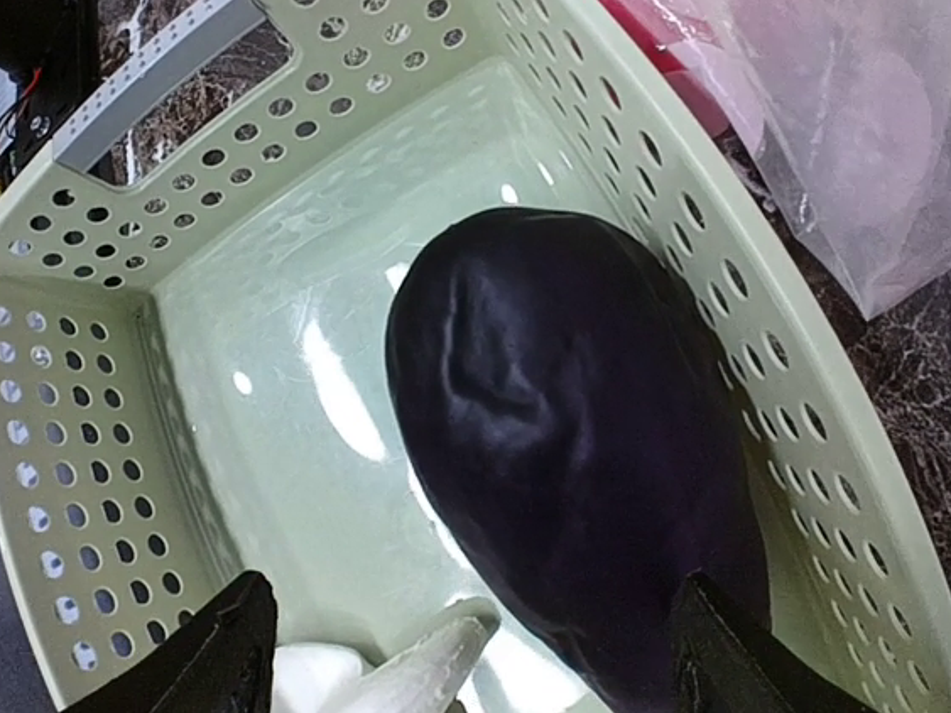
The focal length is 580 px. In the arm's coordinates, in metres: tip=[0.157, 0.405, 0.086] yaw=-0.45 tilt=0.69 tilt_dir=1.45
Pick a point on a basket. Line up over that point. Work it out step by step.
Basket: at (186, 419)
Where the gripper would land: (493, 588)
Offset right in the picture ≈ -0.134 m
Offset up in the picture ≈ 0.034 m
Picture right, in the arm's axes = (cos(yaw), sin(yaw)) = (cos(-0.45), sin(-0.45)) = (0.900, -0.435)
Picture up, in the arm's axes = (-sin(yaw), cos(yaw)) = (0.435, 0.900)
Move = offset right × picture right + offset up × picture up = -0.134 × (0.900, -0.435) + 0.034 × (0.435, 0.900) = (-0.106, 0.089) m
New position = tip + move = (0.157, 0.405) + (-0.106, 0.089) = (0.051, 0.494) m
Distance to move = √((-0.106)² + 0.089²) = 0.138 m
Lined up already (within 0.02 m)? 0.138 ≥ 0.02, so no
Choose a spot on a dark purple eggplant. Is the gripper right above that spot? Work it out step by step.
Dark purple eggplant: at (561, 399)
Where the gripper would land: (493, 588)
Offset right in the picture ≈ 0.015 m
Offset up in the picture ≈ 0.038 m
Picture right, in the arm's axes = (cos(yaw), sin(yaw)) = (cos(-0.45), sin(-0.45)) = (0.900, -0.435)
Picture up, in the arm's axes = (-sin(yaw), cos(yaw)) = (0.435, 0.900)
Move = offset right × picture right + offset up × picture up = 0.015 × (0.900, -0.435) + 0.038 × (0.435, 0.900) = (0.030, 0.028) m
New position = tip + move = (0.157, 0.405) + (0.030, 0.028) = (0.187, 0.433) m
Distance to move = √(0.030² + 0.028²) = 0.041 m
Lined up (within 0.02 m)? 0.041 ≥ 0.02, so no
